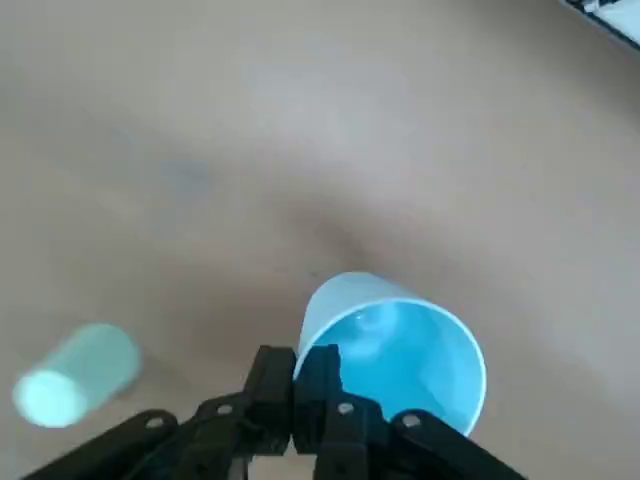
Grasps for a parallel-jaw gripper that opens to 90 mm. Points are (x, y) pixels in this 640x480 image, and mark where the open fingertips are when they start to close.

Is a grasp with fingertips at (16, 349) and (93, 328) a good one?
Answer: No

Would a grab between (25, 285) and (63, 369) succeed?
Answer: No

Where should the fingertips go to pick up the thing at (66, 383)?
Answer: [[49, 345], [95, 417]]

